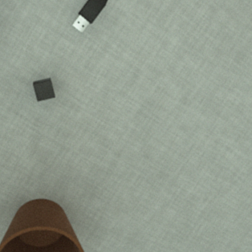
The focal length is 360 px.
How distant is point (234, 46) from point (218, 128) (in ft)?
0.28

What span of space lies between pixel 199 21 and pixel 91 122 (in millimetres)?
148

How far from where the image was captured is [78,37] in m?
0.34

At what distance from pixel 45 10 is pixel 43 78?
6.3cm

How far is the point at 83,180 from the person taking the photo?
1.253 ft

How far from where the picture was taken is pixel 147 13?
35.3 cm

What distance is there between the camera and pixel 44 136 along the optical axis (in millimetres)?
361

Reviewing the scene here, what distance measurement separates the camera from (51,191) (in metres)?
0.38

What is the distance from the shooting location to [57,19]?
33.6 centimetres

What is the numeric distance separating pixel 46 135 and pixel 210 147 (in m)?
0.18

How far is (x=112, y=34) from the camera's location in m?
0.35

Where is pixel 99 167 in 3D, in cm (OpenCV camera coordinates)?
(-2.9, 4.4, 38.2)

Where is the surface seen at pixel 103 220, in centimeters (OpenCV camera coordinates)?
(-2.5, 10.5, 39.9)

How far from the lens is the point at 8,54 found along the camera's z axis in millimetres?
333
